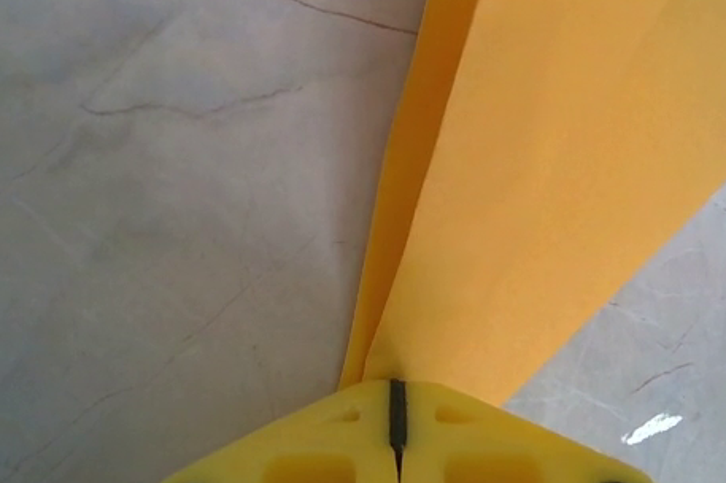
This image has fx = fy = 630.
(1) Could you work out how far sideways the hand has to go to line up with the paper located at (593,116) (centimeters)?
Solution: The horizontal offset in the image from the tool tip to the paper located at (593,116) is 3.3 cm to the right.
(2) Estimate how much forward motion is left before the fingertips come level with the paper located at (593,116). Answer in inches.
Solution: The fingertips would draw even with the paper located at (593,116) after a forward move of 1.2 in.
